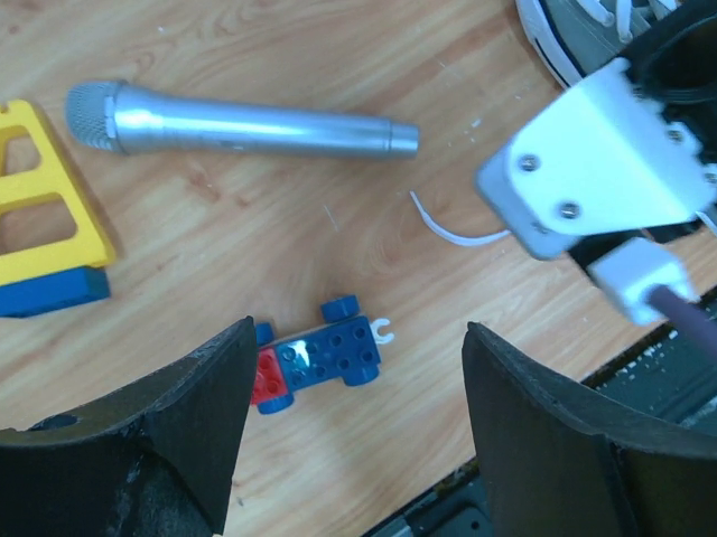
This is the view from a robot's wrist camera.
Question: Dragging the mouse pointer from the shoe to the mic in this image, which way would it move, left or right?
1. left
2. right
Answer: 1

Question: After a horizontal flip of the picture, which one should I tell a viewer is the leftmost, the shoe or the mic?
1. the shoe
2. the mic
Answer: 1

